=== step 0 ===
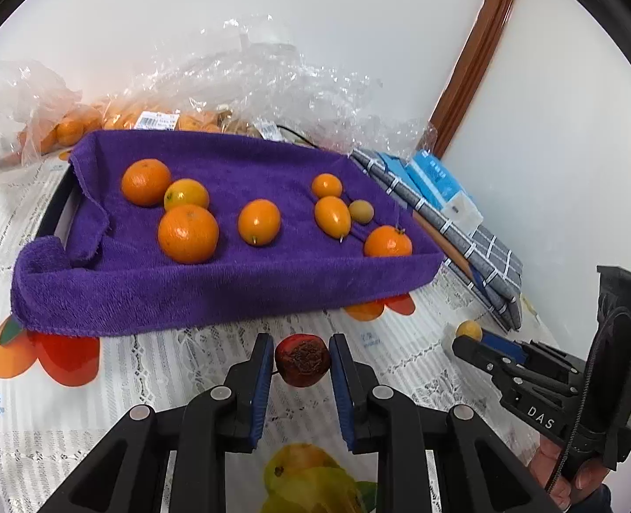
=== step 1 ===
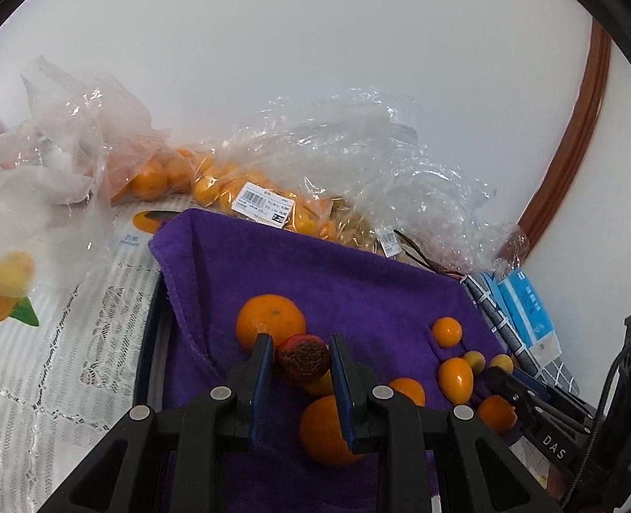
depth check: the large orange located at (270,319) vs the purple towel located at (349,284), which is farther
the purple towel
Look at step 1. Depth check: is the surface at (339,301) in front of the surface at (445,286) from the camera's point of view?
yes
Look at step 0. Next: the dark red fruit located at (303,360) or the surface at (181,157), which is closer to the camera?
the dark red fruit located at (303,360)
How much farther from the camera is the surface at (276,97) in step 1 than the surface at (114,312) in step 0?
19.8 centimeters
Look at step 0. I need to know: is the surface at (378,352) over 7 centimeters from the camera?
yes
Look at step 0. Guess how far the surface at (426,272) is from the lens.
24.2 centimeters
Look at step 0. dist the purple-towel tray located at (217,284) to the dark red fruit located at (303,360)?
5.6 centimeters
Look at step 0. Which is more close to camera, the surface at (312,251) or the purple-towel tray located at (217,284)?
the purple-towel tray located at (217,284)
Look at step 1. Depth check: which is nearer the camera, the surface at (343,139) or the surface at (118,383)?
the surface at (118,383)
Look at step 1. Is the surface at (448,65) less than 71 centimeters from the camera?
yes
